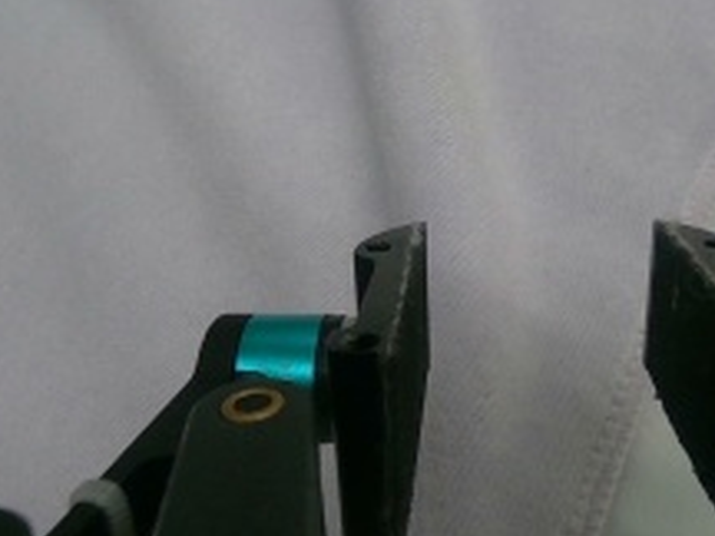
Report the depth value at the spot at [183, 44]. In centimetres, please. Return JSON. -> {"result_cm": 20.3}
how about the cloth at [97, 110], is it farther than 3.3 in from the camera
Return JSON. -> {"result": true}
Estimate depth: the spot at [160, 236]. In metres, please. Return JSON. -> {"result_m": 0.171}
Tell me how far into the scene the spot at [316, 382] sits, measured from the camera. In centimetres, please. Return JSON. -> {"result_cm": 7.9}
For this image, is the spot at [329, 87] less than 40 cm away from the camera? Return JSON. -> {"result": true}
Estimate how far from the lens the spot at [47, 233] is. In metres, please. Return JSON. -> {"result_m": 0.181}
